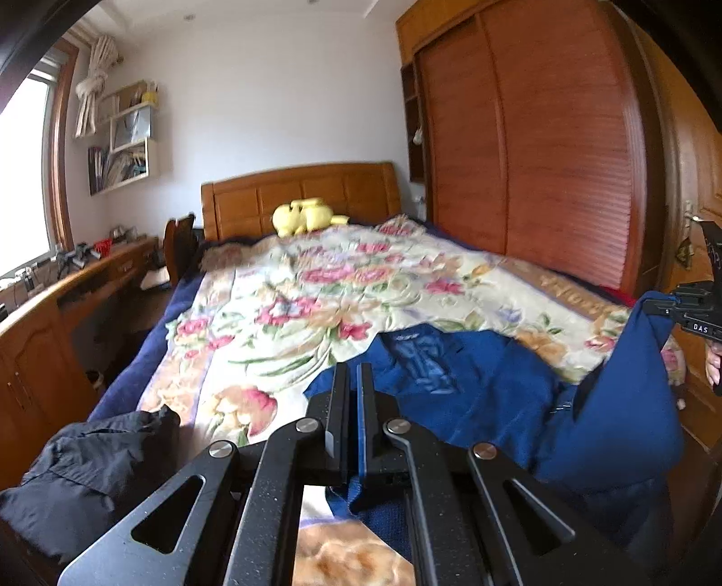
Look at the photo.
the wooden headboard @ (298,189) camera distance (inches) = 71
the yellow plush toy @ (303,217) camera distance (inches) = 64
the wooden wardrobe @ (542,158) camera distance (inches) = 33
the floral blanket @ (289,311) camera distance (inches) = 32
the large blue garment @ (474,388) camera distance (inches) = 17
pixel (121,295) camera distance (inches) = 46
